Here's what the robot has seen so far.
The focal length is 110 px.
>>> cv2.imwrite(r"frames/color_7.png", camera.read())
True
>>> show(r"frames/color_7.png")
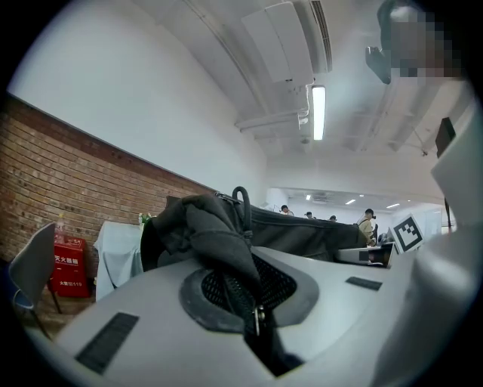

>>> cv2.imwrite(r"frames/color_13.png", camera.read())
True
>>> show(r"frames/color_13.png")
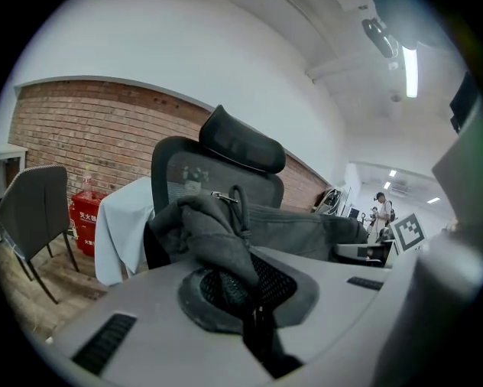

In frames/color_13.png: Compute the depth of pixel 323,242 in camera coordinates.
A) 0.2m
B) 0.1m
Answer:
A)
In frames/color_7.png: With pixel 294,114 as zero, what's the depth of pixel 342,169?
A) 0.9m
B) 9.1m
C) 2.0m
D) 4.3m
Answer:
A)
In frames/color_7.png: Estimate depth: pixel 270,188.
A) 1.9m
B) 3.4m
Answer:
B)
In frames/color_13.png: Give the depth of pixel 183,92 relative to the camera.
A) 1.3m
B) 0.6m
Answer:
B)
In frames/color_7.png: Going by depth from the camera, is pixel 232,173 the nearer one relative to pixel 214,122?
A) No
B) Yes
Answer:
A)
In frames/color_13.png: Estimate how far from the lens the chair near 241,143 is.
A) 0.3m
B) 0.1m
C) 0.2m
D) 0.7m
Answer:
A)
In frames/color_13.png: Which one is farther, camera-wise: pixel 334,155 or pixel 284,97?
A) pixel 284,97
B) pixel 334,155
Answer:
B)
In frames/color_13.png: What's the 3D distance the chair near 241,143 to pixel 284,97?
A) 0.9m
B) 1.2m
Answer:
B)
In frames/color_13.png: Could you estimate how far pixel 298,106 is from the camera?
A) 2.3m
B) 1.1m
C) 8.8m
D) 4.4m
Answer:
B)
